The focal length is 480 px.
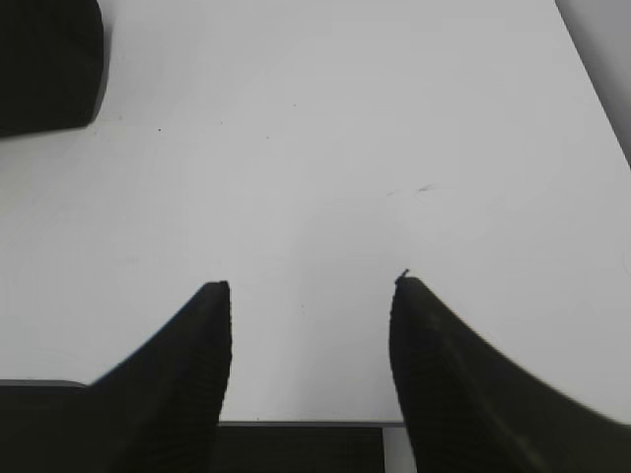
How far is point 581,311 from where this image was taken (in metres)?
0.342

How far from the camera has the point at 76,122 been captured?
0.437 meters

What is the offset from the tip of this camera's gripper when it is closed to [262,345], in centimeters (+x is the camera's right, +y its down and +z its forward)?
(-3.7, 6.2, 21.2)

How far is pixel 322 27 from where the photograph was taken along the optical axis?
50.5cm

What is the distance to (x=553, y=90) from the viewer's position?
17.83 inches

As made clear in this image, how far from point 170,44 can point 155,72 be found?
4.0cm

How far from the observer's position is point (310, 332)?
337 mm

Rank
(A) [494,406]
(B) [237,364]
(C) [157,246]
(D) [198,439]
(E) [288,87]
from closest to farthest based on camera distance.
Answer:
(A) [494,406]
(D) [198,439]
(B) [237,364]
(C) [157,246]
(E) [288,87]

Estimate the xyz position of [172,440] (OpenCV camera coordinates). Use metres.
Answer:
(-0.022, 0.033, 0.072)

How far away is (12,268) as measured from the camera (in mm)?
367

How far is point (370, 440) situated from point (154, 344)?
252mm

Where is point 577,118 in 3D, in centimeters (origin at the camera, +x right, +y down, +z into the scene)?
(23.1, -8.9, 43.5)

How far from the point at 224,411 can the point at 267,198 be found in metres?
0.164

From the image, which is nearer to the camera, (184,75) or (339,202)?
(339,202)

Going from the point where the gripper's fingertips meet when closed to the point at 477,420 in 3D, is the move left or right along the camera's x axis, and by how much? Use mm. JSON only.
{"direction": "right", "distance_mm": 23}

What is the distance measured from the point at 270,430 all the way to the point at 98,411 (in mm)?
261

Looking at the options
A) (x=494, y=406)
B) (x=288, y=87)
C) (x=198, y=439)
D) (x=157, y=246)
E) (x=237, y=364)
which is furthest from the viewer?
(x=288, y=87)

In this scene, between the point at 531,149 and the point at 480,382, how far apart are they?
38.7 centimetres

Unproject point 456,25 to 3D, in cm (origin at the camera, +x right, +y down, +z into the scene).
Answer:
(14.4, -20.0, 50.3)

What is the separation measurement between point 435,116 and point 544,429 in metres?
0.402

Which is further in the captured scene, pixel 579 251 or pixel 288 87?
pixel 288 87

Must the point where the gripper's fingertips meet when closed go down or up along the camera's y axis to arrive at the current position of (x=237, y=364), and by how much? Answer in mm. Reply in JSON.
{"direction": "down", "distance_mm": 72}

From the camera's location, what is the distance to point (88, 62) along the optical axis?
1.390ft

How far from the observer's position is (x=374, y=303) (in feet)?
1.140

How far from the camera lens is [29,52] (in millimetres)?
377

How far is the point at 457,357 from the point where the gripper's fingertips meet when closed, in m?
0.045
